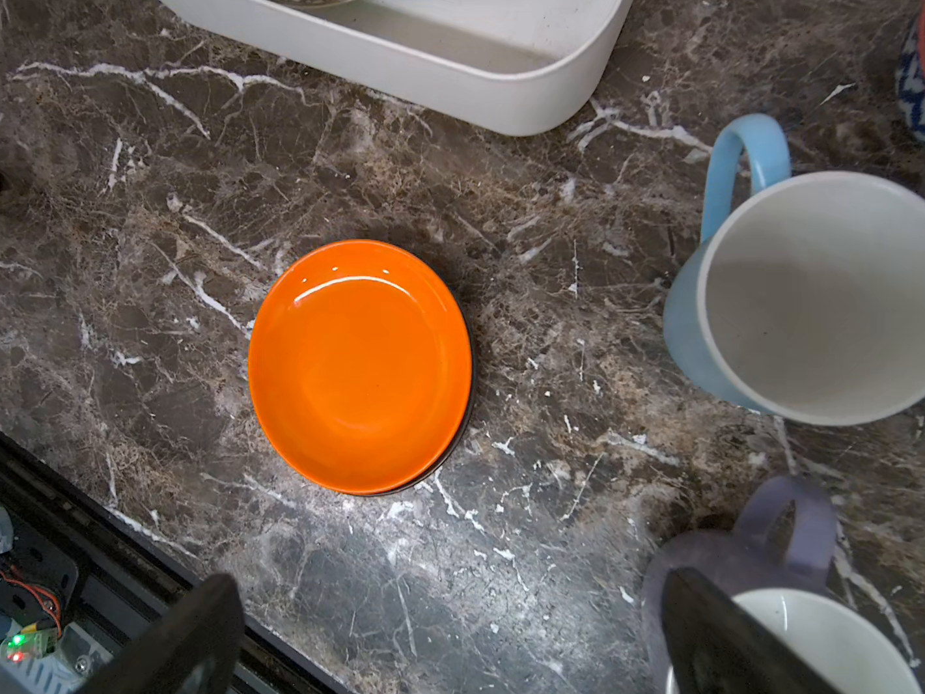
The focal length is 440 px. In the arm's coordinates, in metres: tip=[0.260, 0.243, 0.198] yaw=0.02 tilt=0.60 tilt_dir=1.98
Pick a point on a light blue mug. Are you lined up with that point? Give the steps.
Light blue mug: pixel (881, 282)
Spot straight below the gripper: (524, 455)
Offset right in the picture ≈ 0.144 m
Offset up in the picture ≈ 0.077 m
Picture right, in the arm's axes = (cos(yaw), sin(yaw)) = (cos(0.02), sin(0.02)) = (1.000, 0.020)
Picture up, in the arm's axes = (-sin(yaw), cos(yaw)) = (-0.020, 1.000)
Move = offset right * picture right + offset up * picture up = 0.144 * (1.000, 0.020) + 0.077 * (-0.020, 1.000) = (0.142, 0.080) m
Goal = tip + move = (0.260, 0.243) + (0.142, 0.080) = (0.402, 0.323) m
Length of the move = sqrt(0.142^2 + 0.080^2) = 0.163 m
Lined up (within 0.02 m)? 0.163 >= 0.02, so no
